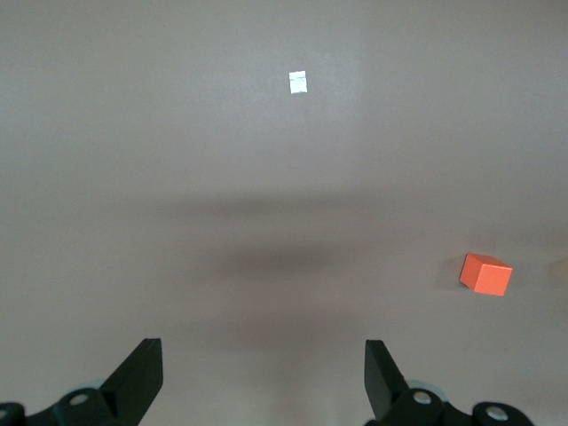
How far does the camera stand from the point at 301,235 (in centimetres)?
55.7

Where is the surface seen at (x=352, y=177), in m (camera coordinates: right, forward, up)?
(0.103, 0.536, 0.060)

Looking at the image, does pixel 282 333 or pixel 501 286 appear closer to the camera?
pixel 501 286

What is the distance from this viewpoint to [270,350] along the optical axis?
1.996 ft

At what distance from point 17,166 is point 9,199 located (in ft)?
0.181

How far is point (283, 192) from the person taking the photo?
1.766ft

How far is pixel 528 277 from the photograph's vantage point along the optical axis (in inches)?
23.10

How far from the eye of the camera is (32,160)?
1.689 feet

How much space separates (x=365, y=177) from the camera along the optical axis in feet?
1.759

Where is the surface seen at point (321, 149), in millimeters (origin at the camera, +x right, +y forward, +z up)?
(53, 523, 102)

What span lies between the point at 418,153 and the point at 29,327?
707 mm

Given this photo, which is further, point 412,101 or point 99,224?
point 99,224

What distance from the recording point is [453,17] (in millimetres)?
481

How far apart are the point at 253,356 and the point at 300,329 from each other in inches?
3.88

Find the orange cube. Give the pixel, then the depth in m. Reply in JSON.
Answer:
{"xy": [485, 274], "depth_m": 0.524}

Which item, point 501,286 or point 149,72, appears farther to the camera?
point 501,286

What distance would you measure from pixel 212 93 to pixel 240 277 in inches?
11.44

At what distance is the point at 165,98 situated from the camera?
499mm
